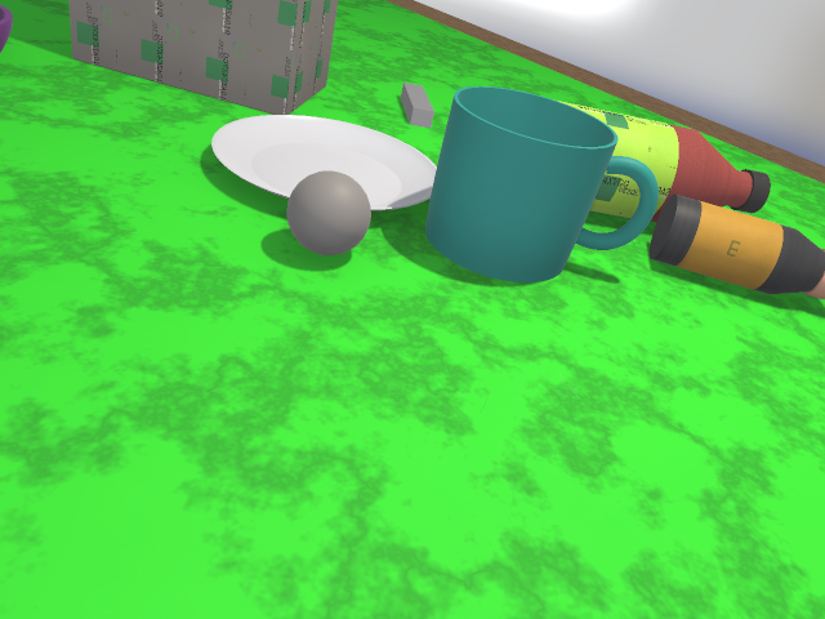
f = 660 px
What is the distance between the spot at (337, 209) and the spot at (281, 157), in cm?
around 13.6 cm
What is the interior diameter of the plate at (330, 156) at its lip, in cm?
around 14.3 cm
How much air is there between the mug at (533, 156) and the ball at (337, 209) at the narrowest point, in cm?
around 4.4 cm
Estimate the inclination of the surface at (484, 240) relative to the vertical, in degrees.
around 3 degrees
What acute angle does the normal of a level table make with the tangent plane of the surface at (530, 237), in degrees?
around 2 degrees
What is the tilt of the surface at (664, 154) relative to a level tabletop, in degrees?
around 50 degrees
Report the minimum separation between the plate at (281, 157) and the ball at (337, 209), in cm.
around 0.6 cm
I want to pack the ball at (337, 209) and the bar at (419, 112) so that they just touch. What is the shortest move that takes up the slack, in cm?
around 22.3 cm
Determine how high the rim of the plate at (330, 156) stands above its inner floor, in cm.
around 1.1 cm
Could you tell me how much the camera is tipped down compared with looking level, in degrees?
around 32 degrees
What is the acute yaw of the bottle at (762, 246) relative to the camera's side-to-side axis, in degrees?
around 14 degrees
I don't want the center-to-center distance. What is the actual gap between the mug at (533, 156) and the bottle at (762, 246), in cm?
around 3.3 cm
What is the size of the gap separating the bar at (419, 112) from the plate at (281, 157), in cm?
around 7.7 cm
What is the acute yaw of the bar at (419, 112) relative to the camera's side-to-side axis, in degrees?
around 83 degrees
